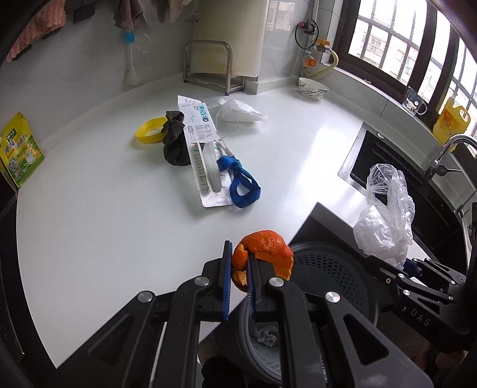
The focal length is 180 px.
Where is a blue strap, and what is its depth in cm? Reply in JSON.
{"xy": [242, 177], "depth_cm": 26.6}
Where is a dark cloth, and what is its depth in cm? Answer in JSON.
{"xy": [176, 154], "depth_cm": 27.4}
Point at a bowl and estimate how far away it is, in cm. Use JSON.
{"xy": [312, 89], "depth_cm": 51.2}
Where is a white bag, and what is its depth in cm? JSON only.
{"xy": [381, 231], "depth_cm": 13.6}
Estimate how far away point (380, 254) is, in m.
0.133
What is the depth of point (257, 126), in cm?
38.3
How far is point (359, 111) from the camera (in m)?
0.558
